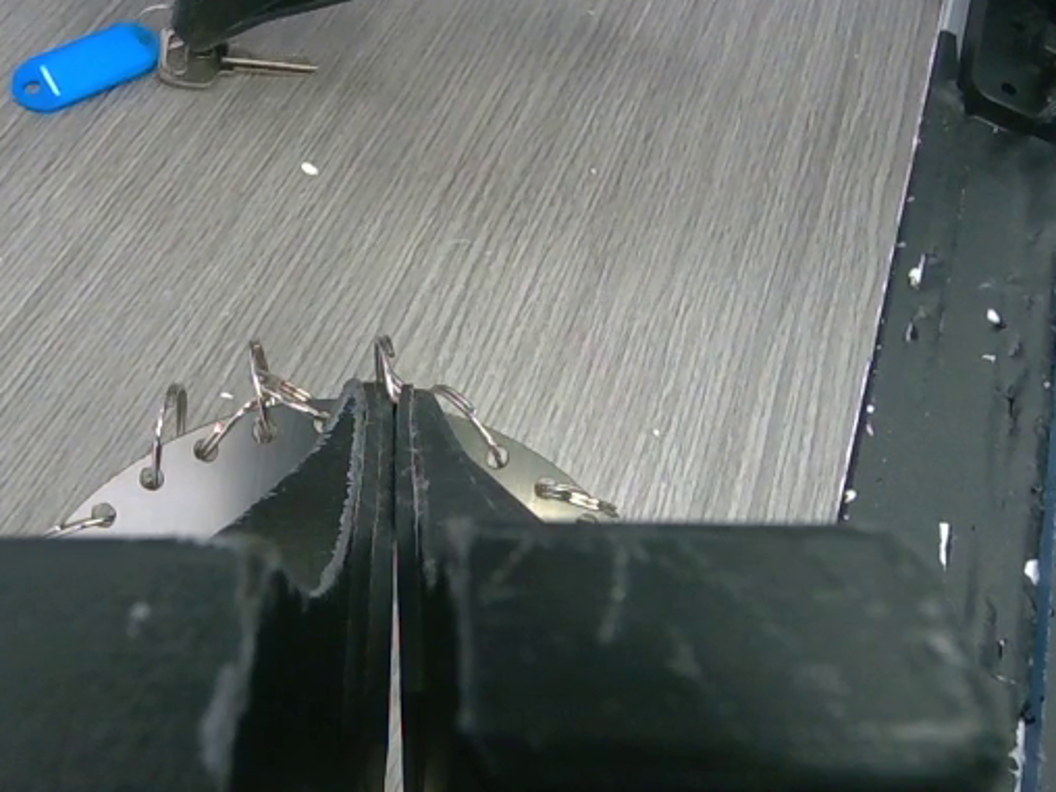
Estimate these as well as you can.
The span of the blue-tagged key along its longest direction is five centimetres.
